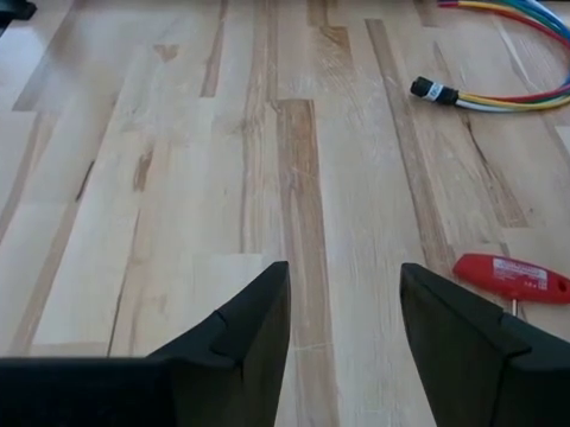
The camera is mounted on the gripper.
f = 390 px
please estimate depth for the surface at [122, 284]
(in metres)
0.254

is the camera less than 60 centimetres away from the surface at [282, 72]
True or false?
true

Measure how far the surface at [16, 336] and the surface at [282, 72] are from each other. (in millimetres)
299

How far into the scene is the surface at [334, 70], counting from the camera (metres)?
0.380

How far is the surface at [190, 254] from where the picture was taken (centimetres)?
26.6

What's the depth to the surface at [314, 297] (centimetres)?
24.6

